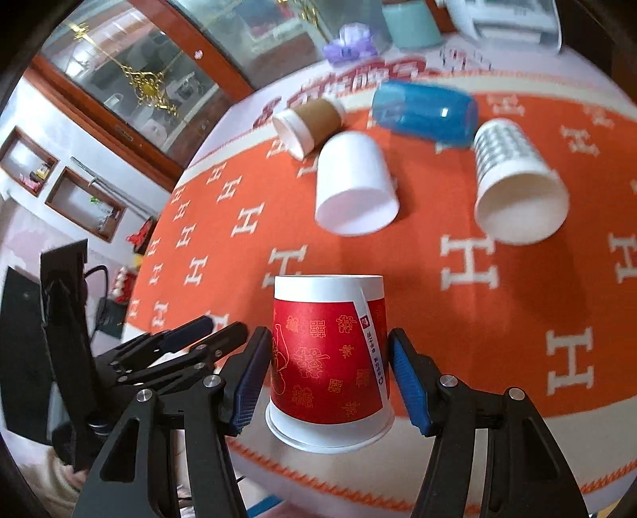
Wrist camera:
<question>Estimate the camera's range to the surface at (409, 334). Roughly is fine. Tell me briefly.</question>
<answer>The distance between the lens and the surface at (409, 334) is 17 centimeters.</answer>
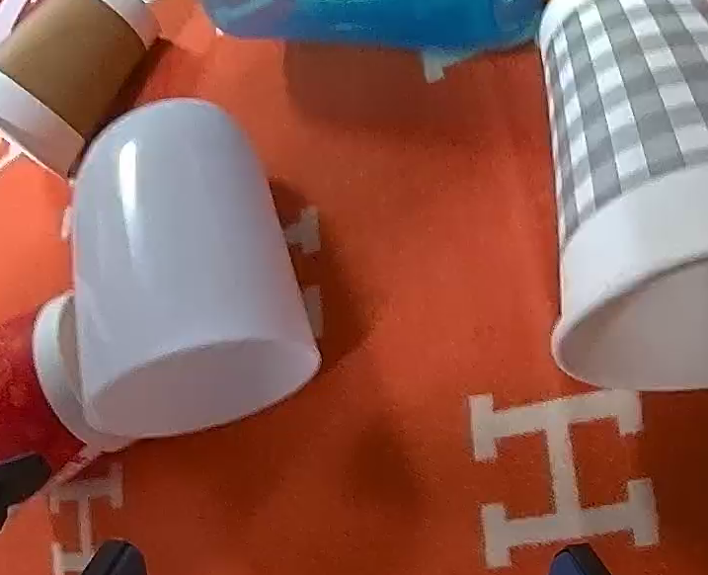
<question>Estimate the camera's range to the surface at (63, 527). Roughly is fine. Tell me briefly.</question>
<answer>The distance between the lens and the surface at (63, 527) is 21 centimeters.</answer>
